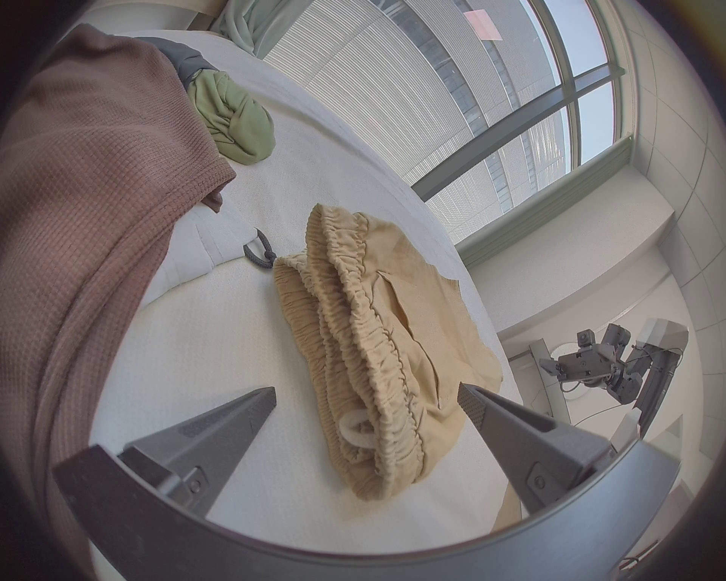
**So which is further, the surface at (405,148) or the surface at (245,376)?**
The surface at (405,148).

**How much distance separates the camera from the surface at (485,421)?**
6 centimeters.

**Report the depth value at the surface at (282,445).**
8 centimeters.

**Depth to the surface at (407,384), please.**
9 centimeters.

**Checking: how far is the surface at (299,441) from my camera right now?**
8 centimeters.

